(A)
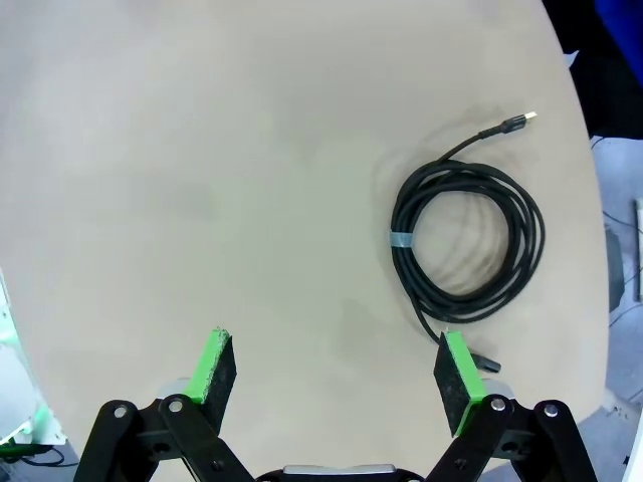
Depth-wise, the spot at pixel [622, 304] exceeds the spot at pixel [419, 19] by 995 millimeters.
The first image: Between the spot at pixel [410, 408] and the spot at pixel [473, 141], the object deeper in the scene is the spot at pixel [410, 408].
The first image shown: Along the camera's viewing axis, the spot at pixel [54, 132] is 249 millimeters out.
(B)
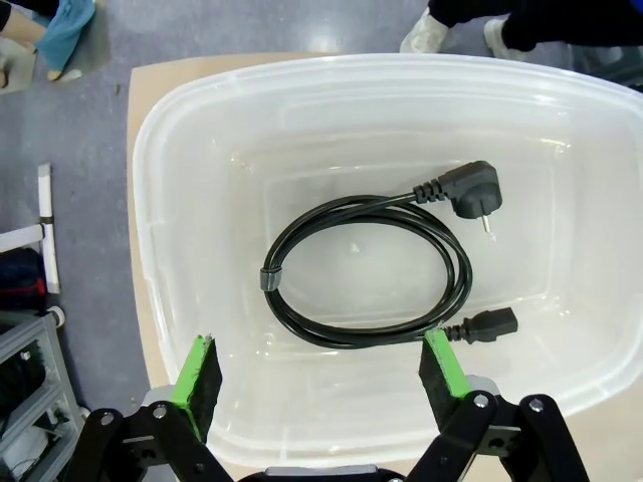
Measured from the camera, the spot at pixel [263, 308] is 276 millimeters away.
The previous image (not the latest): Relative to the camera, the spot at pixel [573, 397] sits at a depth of 311 millimeters.
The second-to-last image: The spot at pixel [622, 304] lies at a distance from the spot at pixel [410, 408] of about 1614 millimeters.
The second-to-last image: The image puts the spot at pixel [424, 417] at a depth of 298 millimeters.
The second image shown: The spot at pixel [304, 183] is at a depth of 259 millimeters.
